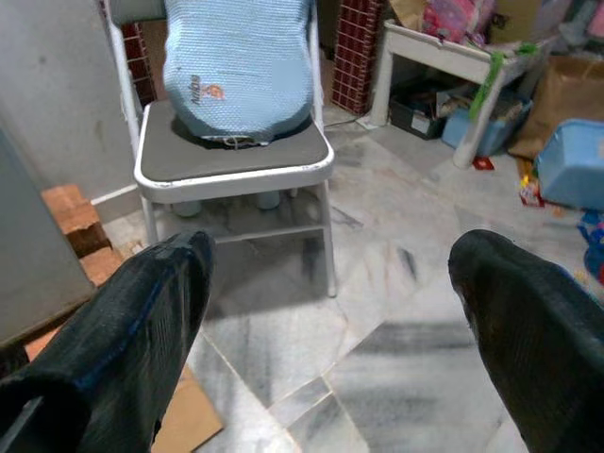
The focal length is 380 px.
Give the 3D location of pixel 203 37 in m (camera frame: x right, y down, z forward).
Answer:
(-0.180, -0.336, 0.688)

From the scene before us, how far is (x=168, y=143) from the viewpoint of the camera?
0.736 m

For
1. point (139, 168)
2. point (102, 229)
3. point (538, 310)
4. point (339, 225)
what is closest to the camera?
point (538, 310)

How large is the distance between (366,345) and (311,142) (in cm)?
48.6

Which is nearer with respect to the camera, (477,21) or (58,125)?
(58,125)

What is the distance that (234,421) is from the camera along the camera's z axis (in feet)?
2.498

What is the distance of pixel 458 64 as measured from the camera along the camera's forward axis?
123.3 centimetres

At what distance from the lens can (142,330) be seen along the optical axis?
0.199 feet

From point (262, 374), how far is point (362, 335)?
25.0cm

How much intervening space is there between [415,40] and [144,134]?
100.0cm

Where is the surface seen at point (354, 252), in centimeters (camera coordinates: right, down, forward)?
(15.0, 8.8, 108.7)

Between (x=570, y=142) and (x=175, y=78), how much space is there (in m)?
1.148

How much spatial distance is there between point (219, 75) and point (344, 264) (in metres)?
0.593

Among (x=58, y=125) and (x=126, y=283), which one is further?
(x=58, y=125)

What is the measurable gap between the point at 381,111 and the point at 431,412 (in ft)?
3.765

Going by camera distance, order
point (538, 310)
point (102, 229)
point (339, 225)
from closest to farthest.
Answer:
point (538, 310) → point (102, 229) → point (339, 225)

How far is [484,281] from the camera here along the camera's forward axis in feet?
0.275

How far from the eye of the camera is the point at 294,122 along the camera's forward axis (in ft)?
2.508

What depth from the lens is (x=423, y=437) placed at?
75.4 centimetres

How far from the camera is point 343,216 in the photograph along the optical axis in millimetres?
1191

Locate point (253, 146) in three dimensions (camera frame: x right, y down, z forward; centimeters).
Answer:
(-9.4, -14.5, 73.4)

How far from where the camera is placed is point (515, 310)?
0.073 metres

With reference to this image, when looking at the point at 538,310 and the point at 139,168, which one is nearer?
the point at 538,310
